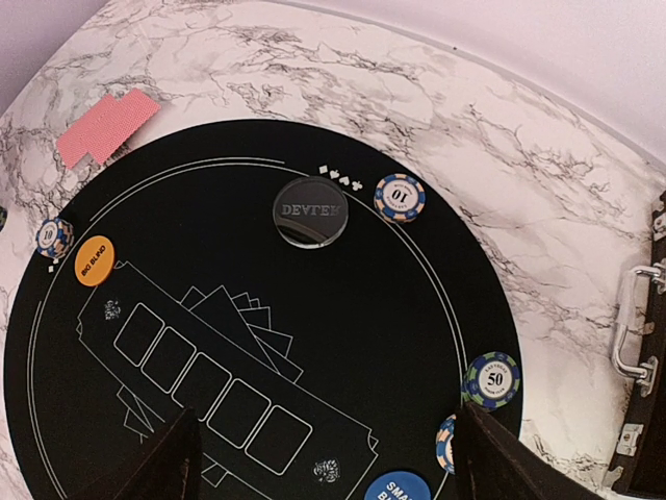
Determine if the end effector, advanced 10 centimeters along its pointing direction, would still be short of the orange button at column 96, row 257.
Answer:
Yes
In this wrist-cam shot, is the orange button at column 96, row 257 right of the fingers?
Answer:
No
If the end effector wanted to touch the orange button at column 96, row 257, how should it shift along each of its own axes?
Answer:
Left by 21.2 centimeters / down by 4.6 centimeters / forward by 19.4 centimeters
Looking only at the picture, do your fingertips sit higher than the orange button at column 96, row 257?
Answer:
No
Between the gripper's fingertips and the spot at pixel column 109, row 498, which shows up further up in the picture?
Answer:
The gripper's fingertips
